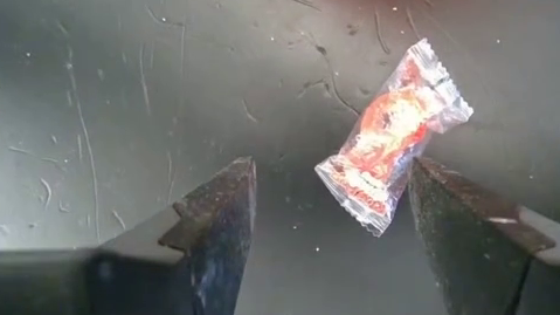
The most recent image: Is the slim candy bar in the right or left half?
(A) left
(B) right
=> B
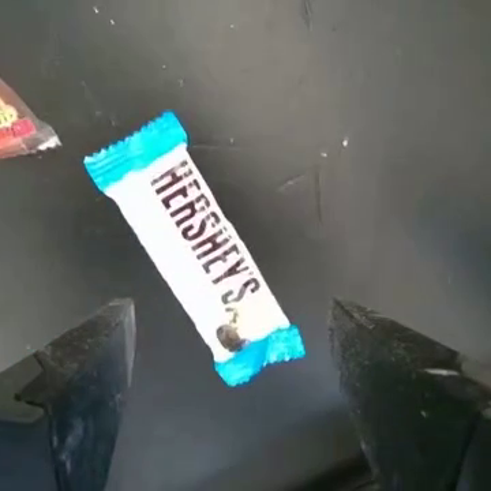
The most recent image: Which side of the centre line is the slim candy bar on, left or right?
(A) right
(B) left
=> B
